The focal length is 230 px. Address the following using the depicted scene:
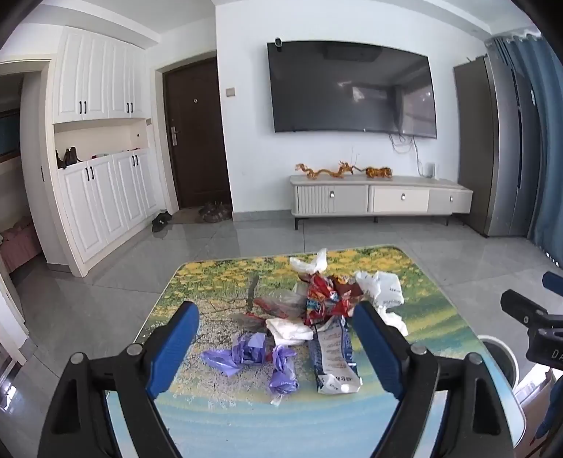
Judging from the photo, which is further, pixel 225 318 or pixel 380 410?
pixel 225 318

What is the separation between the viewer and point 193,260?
1.512 metres

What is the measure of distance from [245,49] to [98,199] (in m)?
1.891

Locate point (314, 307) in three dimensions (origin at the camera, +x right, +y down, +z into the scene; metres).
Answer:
(0.049, 0.114, 0.311)

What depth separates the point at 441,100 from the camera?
153.4 cm

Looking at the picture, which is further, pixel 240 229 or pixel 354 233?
pixel 240 229

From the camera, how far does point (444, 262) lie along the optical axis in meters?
1.218

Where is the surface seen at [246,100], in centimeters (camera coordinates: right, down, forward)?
(-30.1, -114.5, 174.3)

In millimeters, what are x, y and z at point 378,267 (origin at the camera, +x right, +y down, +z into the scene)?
(220, 84, 470)

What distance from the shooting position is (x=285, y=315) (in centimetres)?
31.2

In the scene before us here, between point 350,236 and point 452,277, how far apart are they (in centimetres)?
84.4

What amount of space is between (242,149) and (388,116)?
1.337 metres

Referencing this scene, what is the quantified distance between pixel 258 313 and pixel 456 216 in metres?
2.425

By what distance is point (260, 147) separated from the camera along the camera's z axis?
6.200 ft

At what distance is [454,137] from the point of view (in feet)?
5.435

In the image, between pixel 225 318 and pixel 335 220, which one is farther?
pixel 335 220

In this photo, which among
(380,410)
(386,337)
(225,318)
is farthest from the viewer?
(225,318)

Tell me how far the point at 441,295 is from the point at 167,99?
315.6 centimetres

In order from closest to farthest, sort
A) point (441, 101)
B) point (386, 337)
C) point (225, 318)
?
point (386, 337)
point (225, 318)
point (441, 101)

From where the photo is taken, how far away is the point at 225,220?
7.180ft

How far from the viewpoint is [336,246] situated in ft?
5.066

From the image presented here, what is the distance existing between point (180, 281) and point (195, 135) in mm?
2456

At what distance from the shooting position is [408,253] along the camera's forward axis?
1369mm
